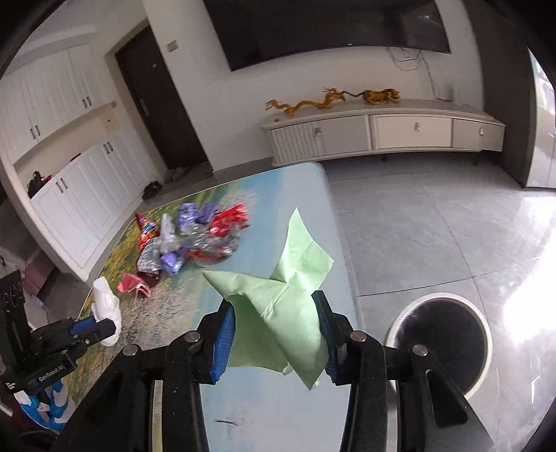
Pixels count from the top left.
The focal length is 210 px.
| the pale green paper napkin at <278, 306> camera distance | 99 millimeters |
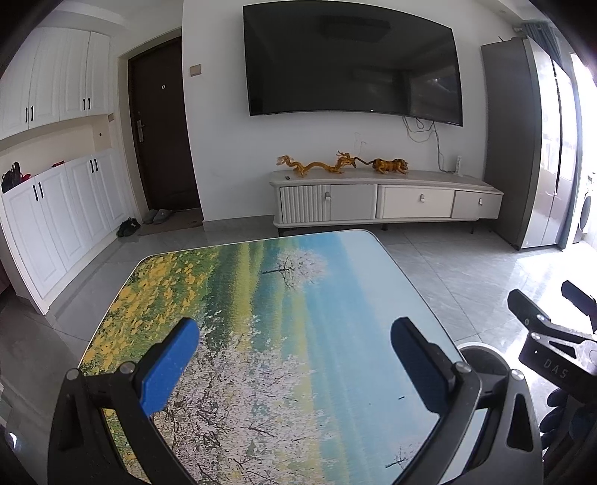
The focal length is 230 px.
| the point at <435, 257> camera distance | 1206 millimeters |
